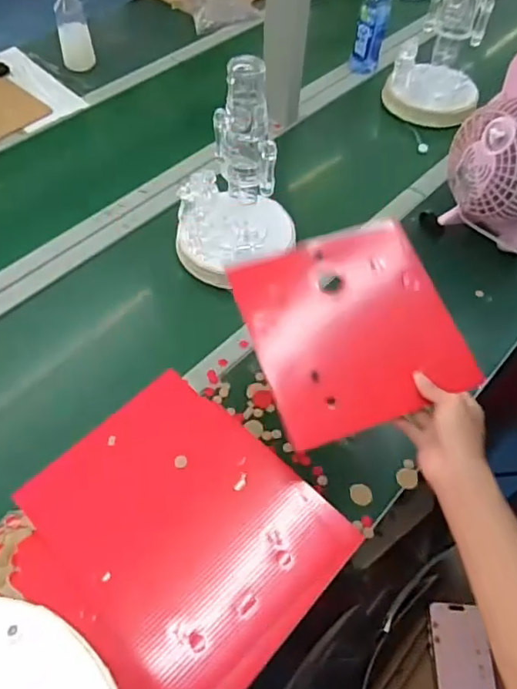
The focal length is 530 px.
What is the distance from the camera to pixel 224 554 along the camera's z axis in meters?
0.564

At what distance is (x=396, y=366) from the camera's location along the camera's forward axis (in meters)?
0.586

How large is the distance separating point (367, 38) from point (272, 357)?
1052mm

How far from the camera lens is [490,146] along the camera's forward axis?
33.88 inches

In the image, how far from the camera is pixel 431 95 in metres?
1.194

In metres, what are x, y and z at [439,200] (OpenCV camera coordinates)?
(0.345, -0.275, 1.023)

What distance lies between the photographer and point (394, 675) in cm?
69.3

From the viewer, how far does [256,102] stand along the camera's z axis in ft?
2.467

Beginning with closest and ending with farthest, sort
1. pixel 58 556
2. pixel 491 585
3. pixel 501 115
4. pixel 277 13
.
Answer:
pixel 491 585 < pixel 58 556 < pixel 501 115 < pixel 277 13

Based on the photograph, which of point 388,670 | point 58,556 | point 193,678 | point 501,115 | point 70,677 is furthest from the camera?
point 501,115

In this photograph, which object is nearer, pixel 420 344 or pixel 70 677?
pixel 70 677

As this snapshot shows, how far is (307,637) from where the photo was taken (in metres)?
1.203

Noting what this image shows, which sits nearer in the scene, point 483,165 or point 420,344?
point 420,344

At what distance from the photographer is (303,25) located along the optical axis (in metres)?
1.016

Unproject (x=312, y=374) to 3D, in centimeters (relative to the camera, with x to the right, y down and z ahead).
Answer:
(5.7, 3.2, 57.3)

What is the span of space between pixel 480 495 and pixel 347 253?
0.970 feet

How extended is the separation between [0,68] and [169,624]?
4.141 feet

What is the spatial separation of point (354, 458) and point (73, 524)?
36.9cm

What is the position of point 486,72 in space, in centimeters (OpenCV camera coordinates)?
(69.1, -82.7, 161.4)

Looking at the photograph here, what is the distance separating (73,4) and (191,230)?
2.331 ft

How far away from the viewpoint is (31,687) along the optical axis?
1.019 feet

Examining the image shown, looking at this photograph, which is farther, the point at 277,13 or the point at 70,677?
the point at 277,13

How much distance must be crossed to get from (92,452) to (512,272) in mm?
759
